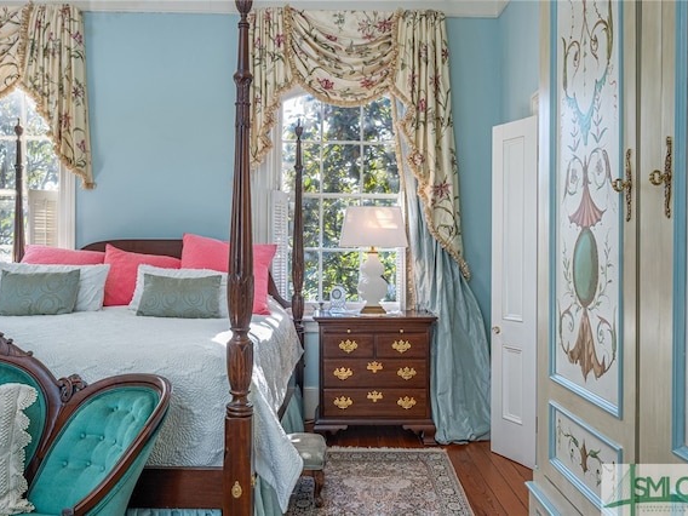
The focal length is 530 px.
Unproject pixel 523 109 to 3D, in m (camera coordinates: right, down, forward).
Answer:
(1.18, -0.97, 3.52)

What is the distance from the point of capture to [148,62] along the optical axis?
3.96m

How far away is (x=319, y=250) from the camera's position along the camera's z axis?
4158mm

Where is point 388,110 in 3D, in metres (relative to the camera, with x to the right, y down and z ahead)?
(0.34, -1.14, 4.16)

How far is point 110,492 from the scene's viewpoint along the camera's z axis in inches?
62.5

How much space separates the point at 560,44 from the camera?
4.31 feet

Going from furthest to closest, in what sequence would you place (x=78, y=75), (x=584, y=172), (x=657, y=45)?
(x=78, y=75) > (x=584, y=172) > (x=657, y=45)

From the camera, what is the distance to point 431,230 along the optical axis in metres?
3.81

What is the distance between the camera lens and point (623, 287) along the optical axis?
3.37 feet

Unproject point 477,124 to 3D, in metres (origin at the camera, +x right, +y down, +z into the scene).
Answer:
(1.00, -1.00, 4.02)

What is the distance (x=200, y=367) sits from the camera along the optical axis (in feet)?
6.53

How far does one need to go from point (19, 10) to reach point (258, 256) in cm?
253

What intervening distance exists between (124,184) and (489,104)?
110 inches

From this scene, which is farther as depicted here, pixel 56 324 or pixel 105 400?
pixel 56 324

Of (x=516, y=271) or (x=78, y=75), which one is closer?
(x=516, y=271)

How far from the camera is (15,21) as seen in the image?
384cm

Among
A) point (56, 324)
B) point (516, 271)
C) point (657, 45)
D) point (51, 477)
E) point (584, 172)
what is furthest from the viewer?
point (516, 271)

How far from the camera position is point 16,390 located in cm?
180

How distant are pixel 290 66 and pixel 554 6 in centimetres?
279

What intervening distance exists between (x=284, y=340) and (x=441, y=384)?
129 cm

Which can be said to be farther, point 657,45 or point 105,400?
point 105,400

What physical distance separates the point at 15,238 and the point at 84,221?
0.46 meters

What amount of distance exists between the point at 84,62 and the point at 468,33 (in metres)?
2.86
